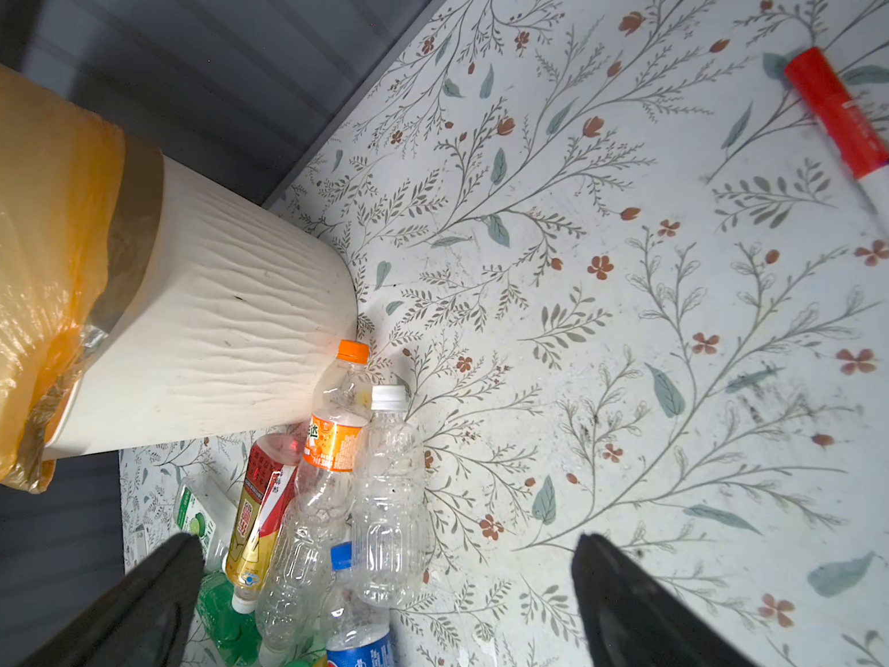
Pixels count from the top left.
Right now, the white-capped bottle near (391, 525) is 254 mm from the gripper tips.
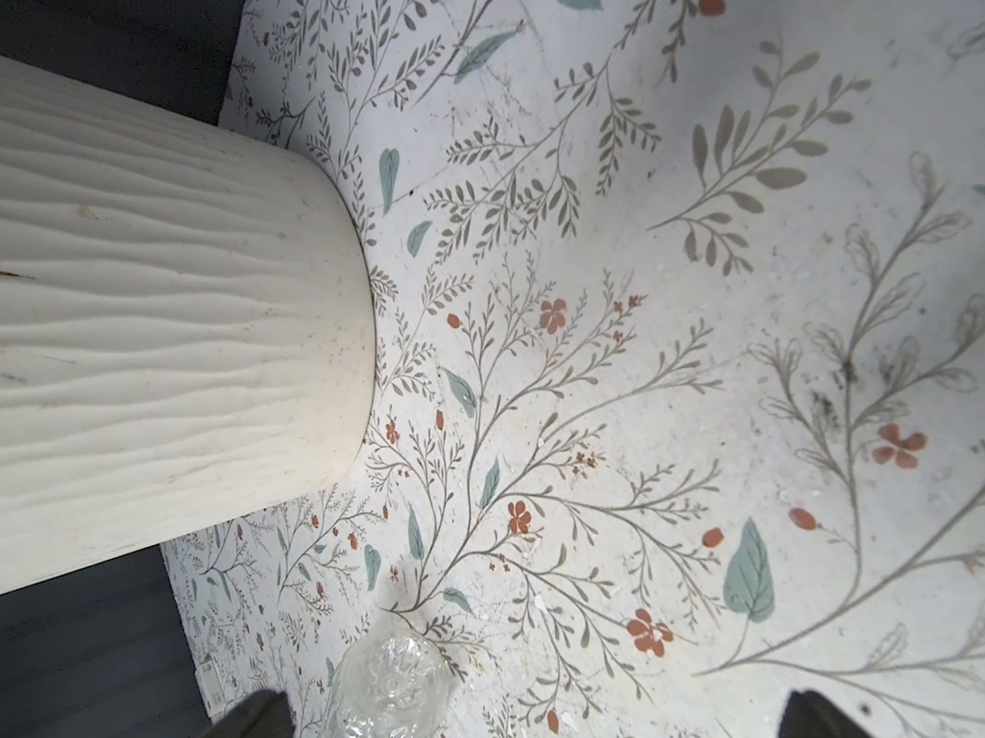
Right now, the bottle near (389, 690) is 213 mm from the gripper tips.
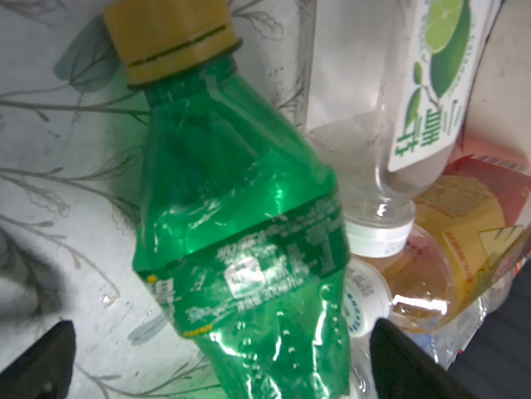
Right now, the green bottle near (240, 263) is 25 mm from the gripper tips.
